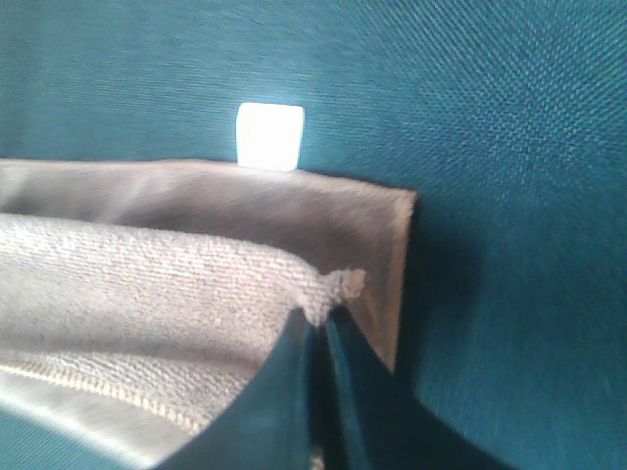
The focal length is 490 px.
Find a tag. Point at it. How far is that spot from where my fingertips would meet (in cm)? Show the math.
Where the fingertips would meet: at (314, 345), depth ≈ 12.0 cm
Tag: at (269, 135), depth ≈ 19.1 cm
Ahead = object depth − fingertip depth = 19.1 − 12.0 = 7.1 cm
Right of the fingertips ≈ -1.7 cm
Down from the fingertips ≈ -6.3 cm
Straight-line distance = √(ahead² + right² + down²) = √(7.1² + (-1.7)² + (-6.3)²) = 9.6 cm
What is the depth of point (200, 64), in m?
0.211
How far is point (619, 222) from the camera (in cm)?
14.3
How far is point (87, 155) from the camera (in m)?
0.237
